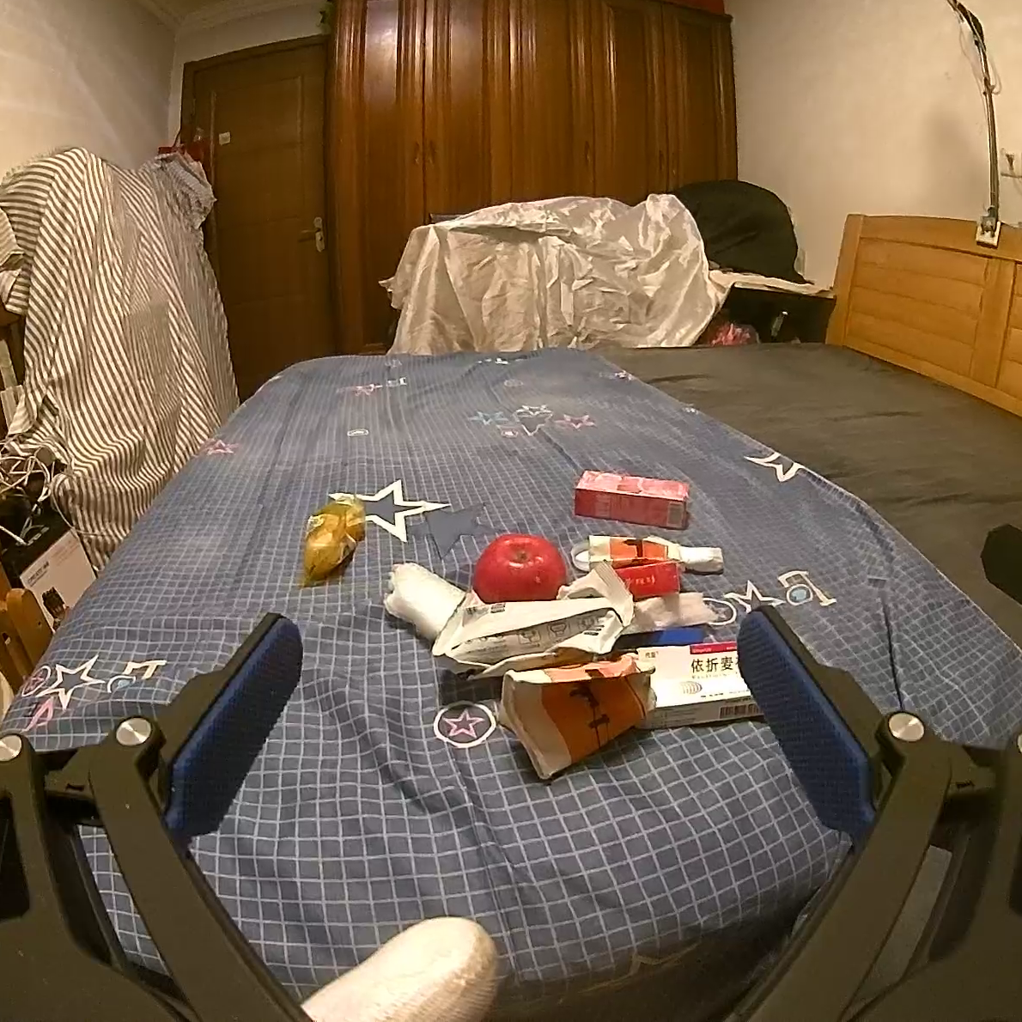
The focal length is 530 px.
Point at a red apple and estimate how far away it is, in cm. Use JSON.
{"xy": [519, 566], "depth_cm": 41.0}
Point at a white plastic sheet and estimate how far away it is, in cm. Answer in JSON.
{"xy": [571, 271], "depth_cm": 167.9}
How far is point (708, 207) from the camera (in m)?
1.84
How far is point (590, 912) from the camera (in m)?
0.19
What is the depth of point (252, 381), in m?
2.49
